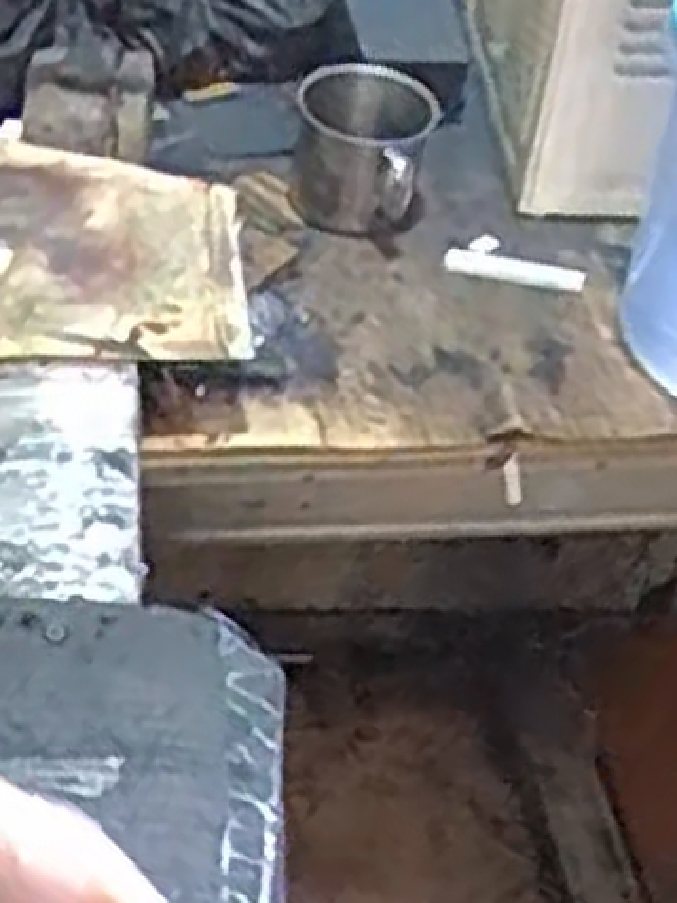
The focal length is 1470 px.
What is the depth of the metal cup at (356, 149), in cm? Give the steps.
Edges: (365, 62), (365, 237)
Physical size ≈ 10.6 cm
Size in pixels = 237 - 62 = 175 px
Depth = focal length * physical size / size in pixels = 1470 * 10.6 / 175 = 89.0 cm
